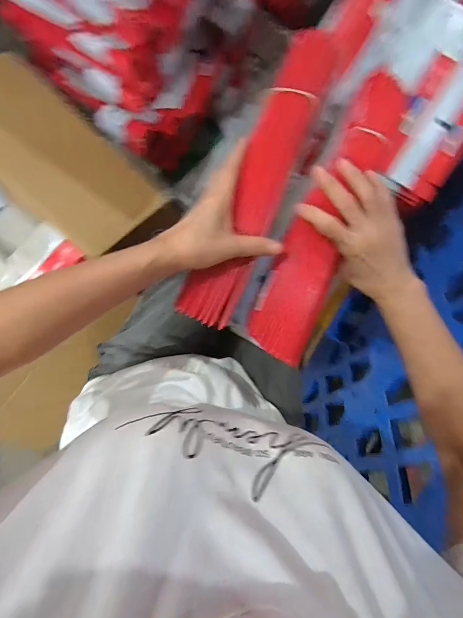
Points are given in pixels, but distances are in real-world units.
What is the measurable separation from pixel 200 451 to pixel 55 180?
0.478 metres

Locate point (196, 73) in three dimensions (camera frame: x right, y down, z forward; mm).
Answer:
(-68, -453, 587)

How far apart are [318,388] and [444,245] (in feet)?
1.493

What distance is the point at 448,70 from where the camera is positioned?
0.555 m

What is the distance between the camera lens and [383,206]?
13.40 inches

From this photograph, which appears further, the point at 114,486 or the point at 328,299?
the point at 328,299

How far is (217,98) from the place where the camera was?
717 millimetres

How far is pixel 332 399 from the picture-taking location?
0.759m

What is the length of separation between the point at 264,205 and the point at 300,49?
17.8 centimetres

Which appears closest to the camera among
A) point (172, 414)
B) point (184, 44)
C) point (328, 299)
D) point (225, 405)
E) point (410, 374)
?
point (172, 414)

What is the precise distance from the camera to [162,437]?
0.190m

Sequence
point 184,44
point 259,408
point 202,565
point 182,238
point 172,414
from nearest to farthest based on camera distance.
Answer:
point 202,565 → point 172,414 → point 182,238 → point 259,408 → point 184,44

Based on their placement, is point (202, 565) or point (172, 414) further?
point (172, 414)

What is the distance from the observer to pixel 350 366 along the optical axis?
76.3 centimetres

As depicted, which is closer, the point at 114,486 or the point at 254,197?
the point at 114,486

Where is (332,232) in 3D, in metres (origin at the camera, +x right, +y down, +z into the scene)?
(0.113, -0.086, 0.341)

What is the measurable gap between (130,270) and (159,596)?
0.235 metres

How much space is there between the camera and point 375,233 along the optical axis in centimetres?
34.4

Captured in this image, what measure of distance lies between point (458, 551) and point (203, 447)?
22.9cm

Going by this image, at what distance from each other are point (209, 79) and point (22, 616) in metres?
0.781

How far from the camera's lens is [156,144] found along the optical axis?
678 mm

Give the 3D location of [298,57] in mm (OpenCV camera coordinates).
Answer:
(75, -285, 345)

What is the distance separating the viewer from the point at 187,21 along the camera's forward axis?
0.488 m
